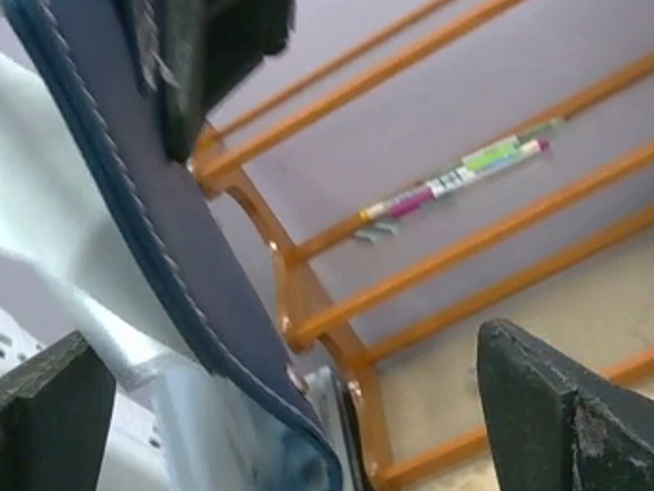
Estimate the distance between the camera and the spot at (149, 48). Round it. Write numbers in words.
Fourteen centimetres.

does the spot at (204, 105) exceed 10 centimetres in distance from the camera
Yes.

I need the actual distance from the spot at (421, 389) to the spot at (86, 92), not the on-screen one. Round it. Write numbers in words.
Sixty-three centimetres.

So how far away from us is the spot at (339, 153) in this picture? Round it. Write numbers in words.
Sixty-seven centimetres.

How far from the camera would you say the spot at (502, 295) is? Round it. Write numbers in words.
Seventy-two centimetres.

